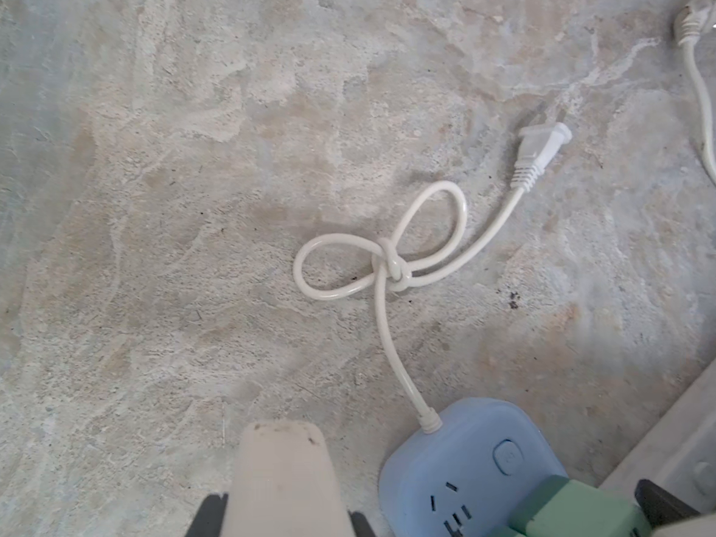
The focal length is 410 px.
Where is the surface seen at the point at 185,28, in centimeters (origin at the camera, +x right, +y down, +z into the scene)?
(-11.6, -14.9, 25.6)

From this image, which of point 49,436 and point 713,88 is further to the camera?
point 713,88

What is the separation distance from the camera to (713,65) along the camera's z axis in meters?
0.407

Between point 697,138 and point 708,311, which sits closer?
point 708,311

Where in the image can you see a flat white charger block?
(287,479)

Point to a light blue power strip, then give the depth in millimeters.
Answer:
[460,467], 225 millimeters

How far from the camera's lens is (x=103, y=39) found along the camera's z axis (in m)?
0.236

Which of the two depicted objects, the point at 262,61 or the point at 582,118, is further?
the point at 582,118

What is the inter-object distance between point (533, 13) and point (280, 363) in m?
0.318

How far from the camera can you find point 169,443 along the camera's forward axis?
8.16 inches

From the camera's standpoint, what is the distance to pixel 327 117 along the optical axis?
0.913 ft

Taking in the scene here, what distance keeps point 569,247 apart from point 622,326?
62 millimetres

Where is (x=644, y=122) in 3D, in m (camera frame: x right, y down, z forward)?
(0.213, -0.104, 0.369)

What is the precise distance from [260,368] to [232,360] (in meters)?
0.017

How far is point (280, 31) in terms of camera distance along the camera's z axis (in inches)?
11.00

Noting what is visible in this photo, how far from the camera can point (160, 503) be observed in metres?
0.200

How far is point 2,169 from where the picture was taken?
20.2 cm

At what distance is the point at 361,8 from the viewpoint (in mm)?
304

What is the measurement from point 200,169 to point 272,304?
92 millimetres
